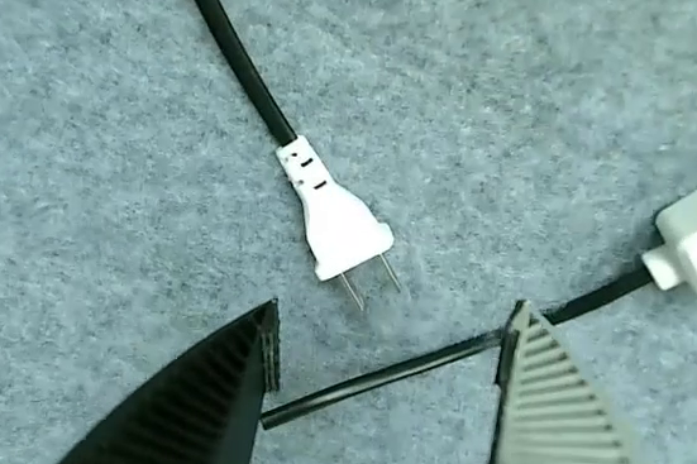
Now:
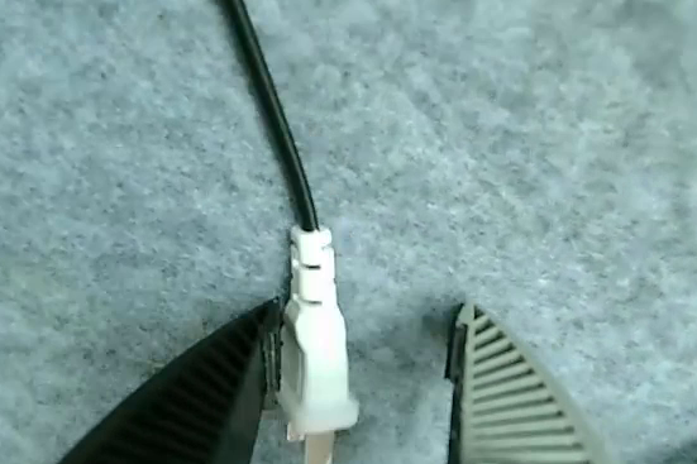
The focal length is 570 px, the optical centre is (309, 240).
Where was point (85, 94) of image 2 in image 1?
[109, 99]
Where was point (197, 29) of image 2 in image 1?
[164, 30]
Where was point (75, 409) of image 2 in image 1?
[174, 332]
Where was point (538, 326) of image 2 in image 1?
[479, 166]
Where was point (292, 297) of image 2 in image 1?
[290, 199]
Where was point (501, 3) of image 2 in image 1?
out of view
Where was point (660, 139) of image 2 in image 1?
out of view
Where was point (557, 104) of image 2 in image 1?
out of view
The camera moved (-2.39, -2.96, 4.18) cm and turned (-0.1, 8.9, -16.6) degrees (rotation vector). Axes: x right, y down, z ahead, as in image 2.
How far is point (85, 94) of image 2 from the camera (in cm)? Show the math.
In image 1: (109, 99)
Lens distortion: small
Without the rotation = (109, 99) rotated by (0.1, -8.9, 16.6) degrees = (58, 21)
Disparity in y = 21 - 94 = -73 px
Pixels from centre = 21 - 240 = -219 px
Depth = (focal length · move down - pixels from centre · move ahead) / disparity = (570 · (-2.96) - (-219) · 4.18) / (-73) = (-1687.2 - (-915.42)) / (-73) = -771.78 / (-73) = 10.6 cm
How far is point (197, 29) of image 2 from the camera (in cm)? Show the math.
In image 1: (164, 30)
Lens distortion: small
Without the rotation = (164, 30) rotated by (0.1, -8.9, 16.6) degrees = (137, -28)
Disparity in x = 137 - 197 = -60 px
Pixels from centre = 137 - 309 = -172 px
Depth = (focal length · move right - pixels from centre · move ahead) / disparity = (570 · (-2.39) - (-172) · 4.18) / (-60) = (-1362.3 - (-718.96)) / (-60) = -643.34 / (-60) = 10.7 cm
